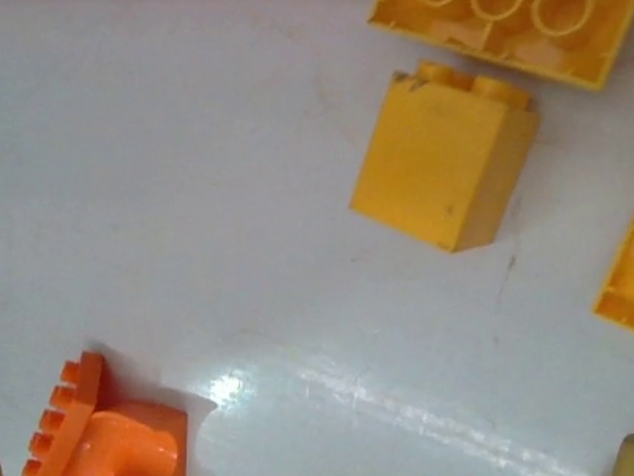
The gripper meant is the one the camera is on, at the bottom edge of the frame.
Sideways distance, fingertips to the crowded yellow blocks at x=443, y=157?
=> 1.3 inches to the right or so.
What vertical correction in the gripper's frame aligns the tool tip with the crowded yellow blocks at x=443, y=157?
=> It's 0.9 inches up.
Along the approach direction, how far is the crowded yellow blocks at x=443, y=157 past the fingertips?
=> 3.0 inches ahead.
